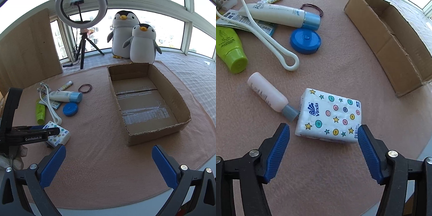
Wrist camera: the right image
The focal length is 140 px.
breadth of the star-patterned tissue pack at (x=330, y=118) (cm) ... 5
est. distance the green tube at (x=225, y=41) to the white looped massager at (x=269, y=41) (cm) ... 7
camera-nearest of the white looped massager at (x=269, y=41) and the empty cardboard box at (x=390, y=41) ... white looped massager
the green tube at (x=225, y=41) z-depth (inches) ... 6
